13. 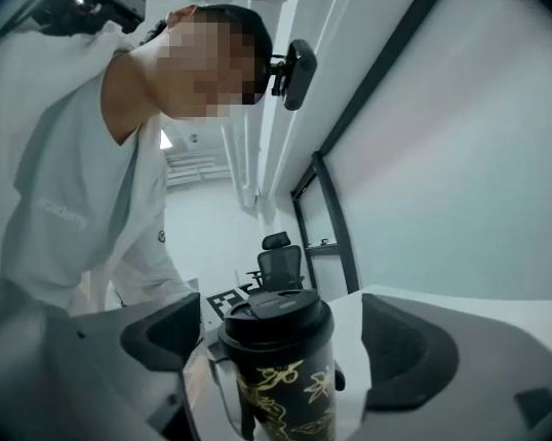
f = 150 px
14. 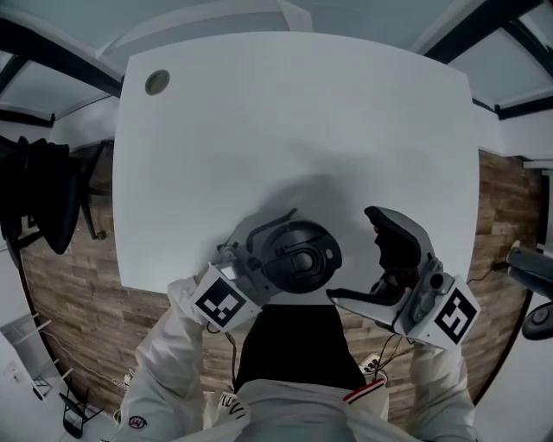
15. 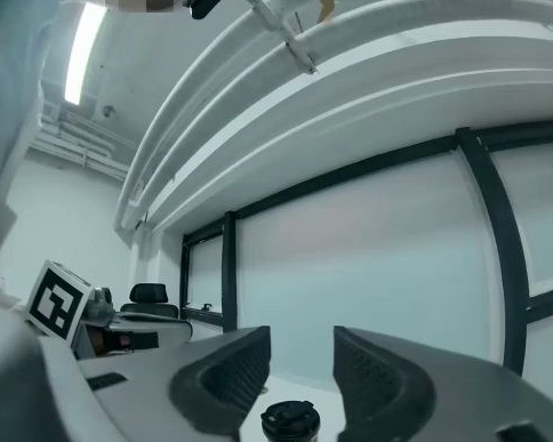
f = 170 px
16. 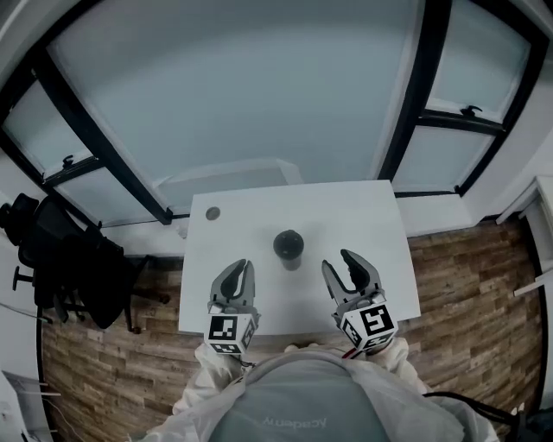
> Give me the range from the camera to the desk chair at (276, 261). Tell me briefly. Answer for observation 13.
Roughly 1.6 m.
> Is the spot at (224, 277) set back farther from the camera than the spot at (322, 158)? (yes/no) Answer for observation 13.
Yes
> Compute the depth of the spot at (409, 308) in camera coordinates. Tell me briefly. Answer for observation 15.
Estimated at 0.6 m.
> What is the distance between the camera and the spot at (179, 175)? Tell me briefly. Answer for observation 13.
Maybe 2.7 m.
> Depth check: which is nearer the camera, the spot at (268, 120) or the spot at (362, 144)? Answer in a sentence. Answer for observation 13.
The spot at (362, 144) is the nearer one.
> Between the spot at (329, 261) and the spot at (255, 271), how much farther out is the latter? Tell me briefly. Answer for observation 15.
About 0.3 m further away.
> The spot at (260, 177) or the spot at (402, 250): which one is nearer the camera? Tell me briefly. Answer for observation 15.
the spot at (402, 250)
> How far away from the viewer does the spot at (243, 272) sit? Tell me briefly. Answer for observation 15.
Approximately 1.3 m.
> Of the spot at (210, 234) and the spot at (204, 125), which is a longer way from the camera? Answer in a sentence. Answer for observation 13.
The more distant is the spot at (210, 234).
